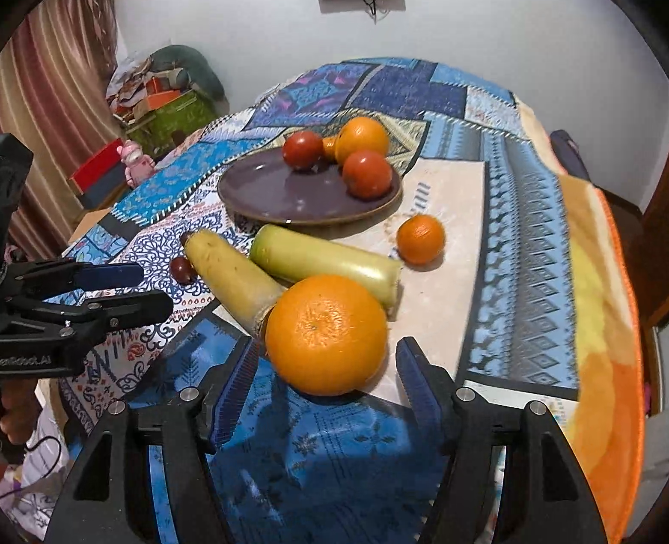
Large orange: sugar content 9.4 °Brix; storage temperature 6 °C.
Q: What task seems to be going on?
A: Picking up an orange
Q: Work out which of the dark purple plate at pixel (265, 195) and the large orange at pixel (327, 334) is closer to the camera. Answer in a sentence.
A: It looks like the large orange is nearer.
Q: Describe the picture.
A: Black robot grippers reach over a patterned cloth on a table with an orange, other produce and a dark plate of fruit.
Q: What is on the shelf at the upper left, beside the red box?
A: A pink toy figure
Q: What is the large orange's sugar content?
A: The large orange's sugar content is 9.4 °Brix.
